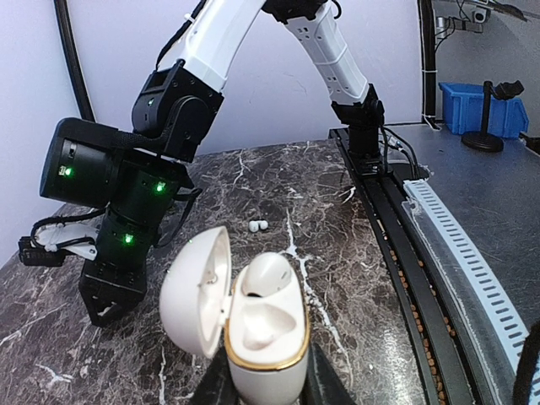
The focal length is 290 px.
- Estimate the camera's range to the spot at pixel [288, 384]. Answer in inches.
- 2.5 inches.
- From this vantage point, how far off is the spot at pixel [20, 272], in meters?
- That's 0.400 meters.
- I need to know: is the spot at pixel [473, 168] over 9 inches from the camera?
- Yep
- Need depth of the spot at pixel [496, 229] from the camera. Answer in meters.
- 0.309 meters, roughly.
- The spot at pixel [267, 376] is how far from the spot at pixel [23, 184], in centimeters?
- Just about 76.3 centimeters.
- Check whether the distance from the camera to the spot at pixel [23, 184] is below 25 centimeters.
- Nope
